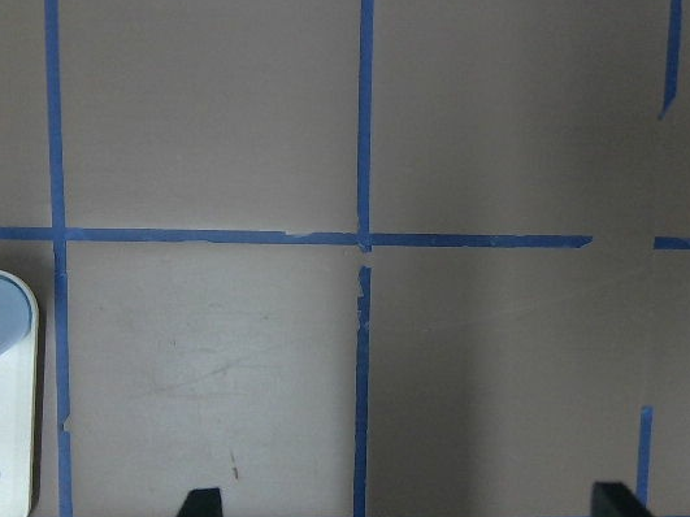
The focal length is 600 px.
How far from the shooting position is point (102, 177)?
0.48m

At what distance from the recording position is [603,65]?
48.0 centimetres

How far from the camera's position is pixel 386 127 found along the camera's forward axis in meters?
0.48

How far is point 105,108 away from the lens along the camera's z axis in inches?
18.73

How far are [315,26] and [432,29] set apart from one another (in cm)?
9.1

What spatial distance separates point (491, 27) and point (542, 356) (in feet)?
0.88

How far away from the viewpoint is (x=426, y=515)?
49.9 cm

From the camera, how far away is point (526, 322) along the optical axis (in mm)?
491

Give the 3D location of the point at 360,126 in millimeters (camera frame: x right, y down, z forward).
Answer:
(12, -104, 480)

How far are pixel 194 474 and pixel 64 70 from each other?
0.34 meters

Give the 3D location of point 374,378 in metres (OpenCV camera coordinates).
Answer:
(0.025, 0.099, 0.492)

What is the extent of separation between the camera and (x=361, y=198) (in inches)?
19.02

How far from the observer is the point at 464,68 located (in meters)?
0.48

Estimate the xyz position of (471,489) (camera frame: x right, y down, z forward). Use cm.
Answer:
(10.6, 19.4, 49.9)

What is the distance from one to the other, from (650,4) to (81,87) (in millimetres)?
450

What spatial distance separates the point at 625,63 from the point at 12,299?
0.51m

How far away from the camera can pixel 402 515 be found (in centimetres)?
49.9

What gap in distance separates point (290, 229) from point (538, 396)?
0.812 ft
